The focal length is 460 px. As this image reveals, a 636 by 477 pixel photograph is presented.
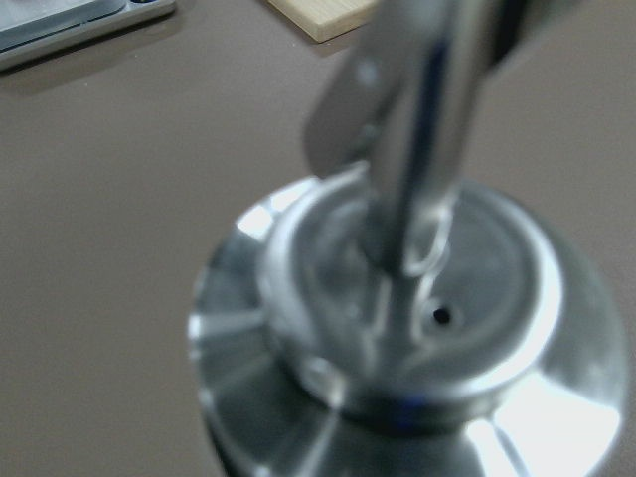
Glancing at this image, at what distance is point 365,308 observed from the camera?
126mm

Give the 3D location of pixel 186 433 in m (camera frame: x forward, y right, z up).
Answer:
(0.220, -0.064, -0.094)

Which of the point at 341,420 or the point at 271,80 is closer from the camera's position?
the point at 341,420

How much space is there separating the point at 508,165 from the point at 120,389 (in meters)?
0.27

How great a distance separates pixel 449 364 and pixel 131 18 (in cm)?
44.0

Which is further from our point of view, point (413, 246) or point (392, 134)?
point (413, 246)

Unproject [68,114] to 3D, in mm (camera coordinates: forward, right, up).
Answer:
(370, -203, 99)

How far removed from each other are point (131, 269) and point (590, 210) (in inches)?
11.04

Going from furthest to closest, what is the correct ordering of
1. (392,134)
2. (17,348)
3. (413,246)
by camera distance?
1. (17,348)
2. (413,246)
3. (392,134)

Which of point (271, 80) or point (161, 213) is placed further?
point (271, 80)

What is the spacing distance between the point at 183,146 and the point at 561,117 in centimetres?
27.3

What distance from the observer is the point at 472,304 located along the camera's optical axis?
0.418 ft

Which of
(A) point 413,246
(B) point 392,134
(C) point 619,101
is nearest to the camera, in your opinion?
(B) point 392,134

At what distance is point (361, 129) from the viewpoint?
0.10 m

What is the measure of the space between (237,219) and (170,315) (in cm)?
7.2

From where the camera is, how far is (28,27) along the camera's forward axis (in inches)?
15.39

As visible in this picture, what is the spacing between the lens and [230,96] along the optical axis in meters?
0.37

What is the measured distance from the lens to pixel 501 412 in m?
0.12

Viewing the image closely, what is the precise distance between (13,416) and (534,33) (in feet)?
0.90

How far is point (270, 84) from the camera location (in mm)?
373

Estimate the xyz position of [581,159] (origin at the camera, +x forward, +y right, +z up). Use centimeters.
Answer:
(30.3, 17.3, 5.1)

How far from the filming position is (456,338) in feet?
0.40

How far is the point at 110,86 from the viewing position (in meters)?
0.39
